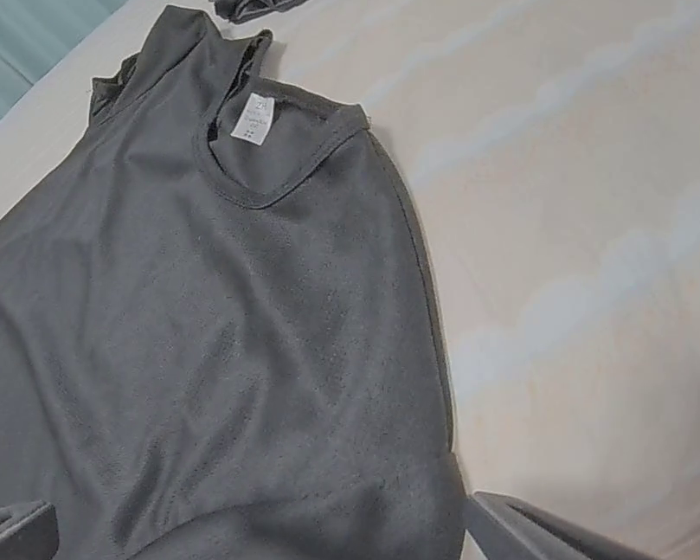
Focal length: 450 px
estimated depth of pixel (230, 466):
0.142 metres.
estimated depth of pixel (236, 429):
0.148 metres.
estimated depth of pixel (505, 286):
0.140 metres.
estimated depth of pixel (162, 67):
0.381 metres.
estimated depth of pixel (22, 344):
0.241 metres.
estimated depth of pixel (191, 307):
0.192 metres.
